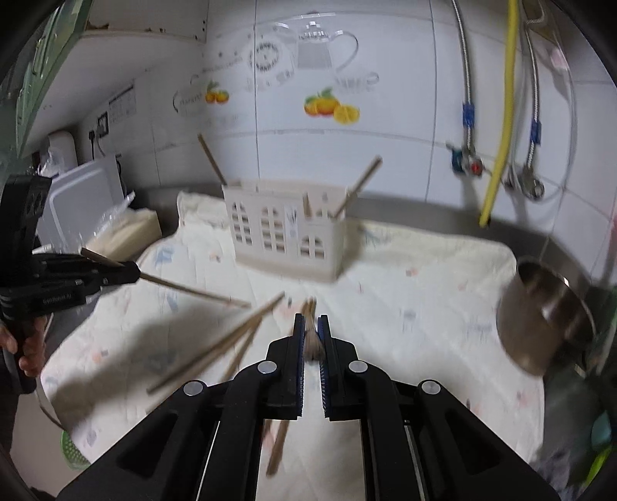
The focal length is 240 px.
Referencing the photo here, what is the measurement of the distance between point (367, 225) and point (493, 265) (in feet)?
0.87

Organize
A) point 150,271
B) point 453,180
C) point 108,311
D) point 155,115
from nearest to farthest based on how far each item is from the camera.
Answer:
point 108,311, point 453,180, point 150,271, point 155,115

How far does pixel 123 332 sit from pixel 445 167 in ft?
1.95

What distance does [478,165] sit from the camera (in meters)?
0.26

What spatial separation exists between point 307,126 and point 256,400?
431 millimetres

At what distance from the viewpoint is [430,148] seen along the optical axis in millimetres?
336

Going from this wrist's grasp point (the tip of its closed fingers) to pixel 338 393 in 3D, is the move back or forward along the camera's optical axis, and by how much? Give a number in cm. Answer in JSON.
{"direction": "back", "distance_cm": 6.3}

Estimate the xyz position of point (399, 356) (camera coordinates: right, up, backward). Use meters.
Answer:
(0.109, -0.112, -0.253)

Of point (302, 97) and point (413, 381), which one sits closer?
point (413, 381)

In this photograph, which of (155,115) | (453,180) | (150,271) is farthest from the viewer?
(155,115)

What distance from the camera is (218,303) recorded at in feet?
1.10

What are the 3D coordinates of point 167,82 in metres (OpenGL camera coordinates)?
(-0.342, 0.440, -0.378)

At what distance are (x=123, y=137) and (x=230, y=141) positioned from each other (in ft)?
1.43

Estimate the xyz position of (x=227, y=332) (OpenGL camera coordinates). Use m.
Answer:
(-0.105, -0.092, -0.289)

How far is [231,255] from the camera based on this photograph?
44.3cm

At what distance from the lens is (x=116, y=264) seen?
0.17 m

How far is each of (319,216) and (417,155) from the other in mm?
205

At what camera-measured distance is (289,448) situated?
167mm

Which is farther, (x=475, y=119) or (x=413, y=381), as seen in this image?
(x=475, y=119)

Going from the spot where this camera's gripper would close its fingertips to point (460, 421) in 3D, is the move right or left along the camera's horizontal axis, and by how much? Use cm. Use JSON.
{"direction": "right", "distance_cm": 4.1}

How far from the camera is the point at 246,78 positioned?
35.1 centimetres

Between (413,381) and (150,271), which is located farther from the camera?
(150,271)

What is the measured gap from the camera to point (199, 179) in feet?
1.67

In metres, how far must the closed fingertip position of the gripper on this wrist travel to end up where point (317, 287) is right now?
0.24

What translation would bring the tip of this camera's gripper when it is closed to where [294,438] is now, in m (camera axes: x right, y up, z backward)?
(-0.014, -0.127, -0.047)

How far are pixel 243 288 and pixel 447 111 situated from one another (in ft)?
1.49

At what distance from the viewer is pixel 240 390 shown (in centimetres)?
6.1
